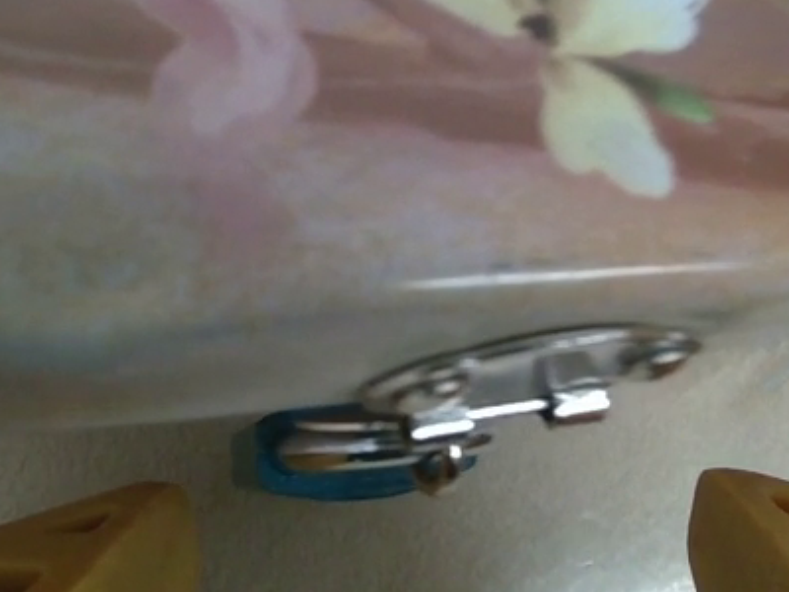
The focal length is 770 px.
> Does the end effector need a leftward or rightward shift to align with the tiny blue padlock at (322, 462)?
left
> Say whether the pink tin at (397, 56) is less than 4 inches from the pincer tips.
Yes.
